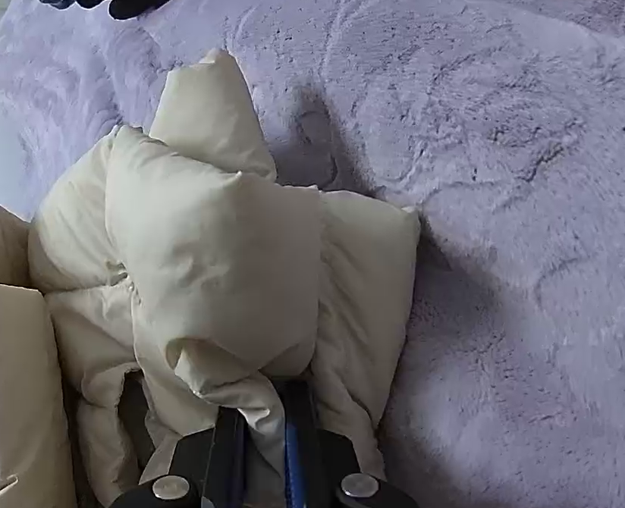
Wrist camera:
Input: Guess how far the surface at x=19, y=42 is from the lens. Give it in millimeters.
Output: around 755 millimeters
Input: Which one is deeper in the image, the surface at x=7, y=114 or the surface at x=64, y=132?
Output: the surface at x=7, y=114
Input: Depth reading at the surface at x=17, y=90, in millimeters?
Output: around 756 millimeters
Input: Is the surface at x=8, y=155 less than 4000 millimeters away from where the picture was taken? Return a boolean.
Output: true
Input: How far does the surface at x=24, y=111 lie from the point of view of this shot, in millimeters?
Output: around 763 millimeters
Input: How far is the surface at x=17, y=90 to the surface at x=7, y=114, in millimeters?
Output: around 66 millimeters
Input: Give me the direct distance from the surface at x=19, y=42 to the surface at x=8, y=155. Give it in millimeters.
Output: around 1297 millimeters
